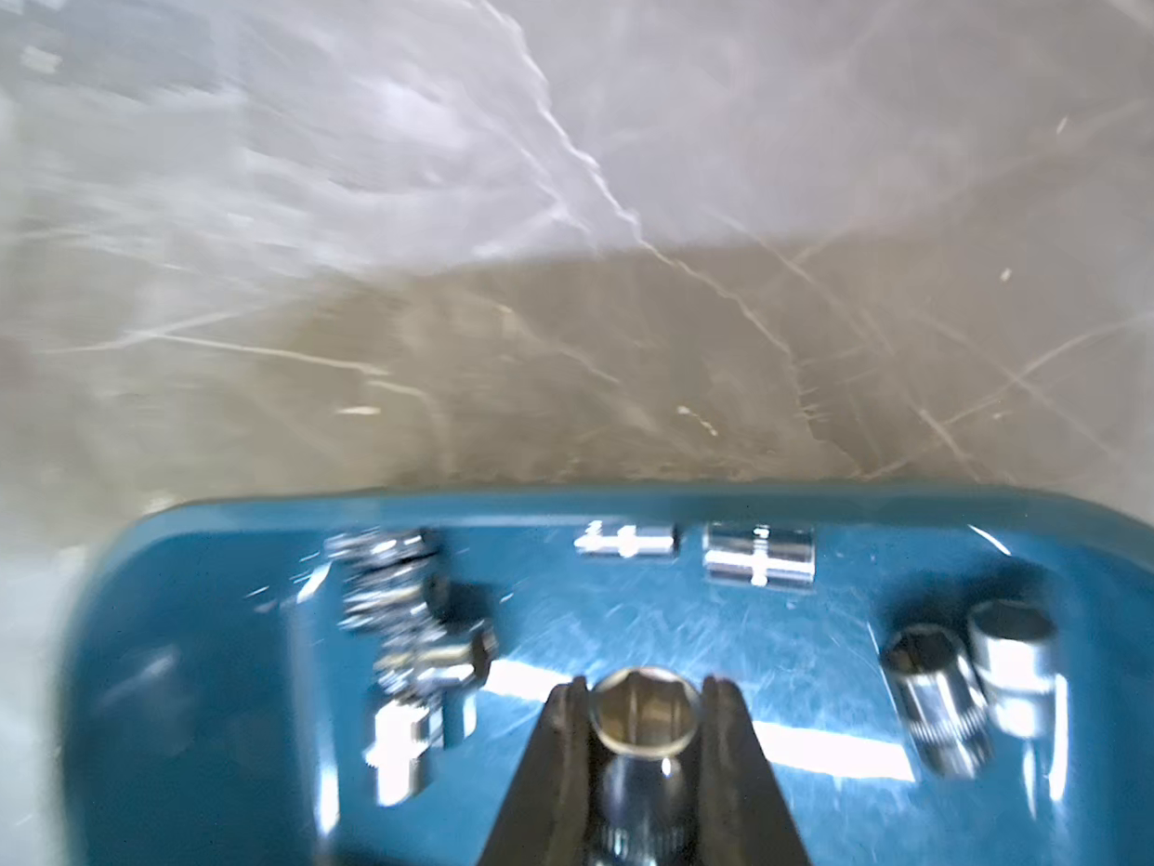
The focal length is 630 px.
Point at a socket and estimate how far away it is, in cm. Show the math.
Pixel: (641, 799)
Opposite edges: (595, 791), (694, 791)
Size in the image = 694 − 595 = 99 px
Physical size ≈ 1.2 cm
Depth = focal length × physical size ÷ size in the image = 630 × 1.2 ÷ 99 = 7.6 cm
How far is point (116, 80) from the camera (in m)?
0.213
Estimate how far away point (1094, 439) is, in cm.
15.2
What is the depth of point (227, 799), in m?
0.175
